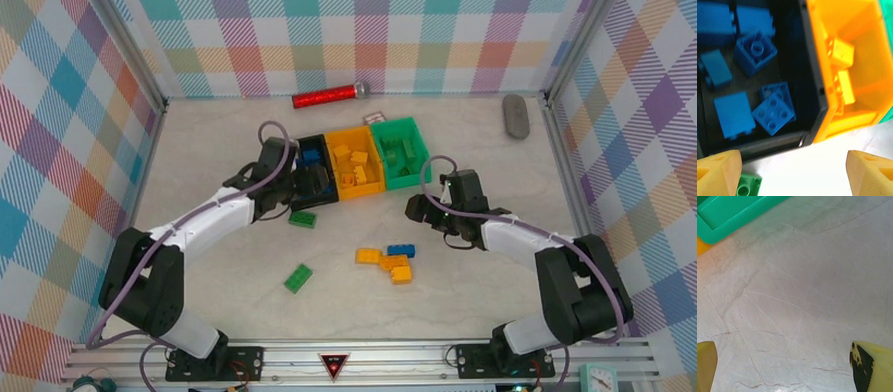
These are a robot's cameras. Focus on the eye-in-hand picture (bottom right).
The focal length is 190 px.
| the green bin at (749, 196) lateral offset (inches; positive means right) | -0.9 |
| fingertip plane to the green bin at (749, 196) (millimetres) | 66 |
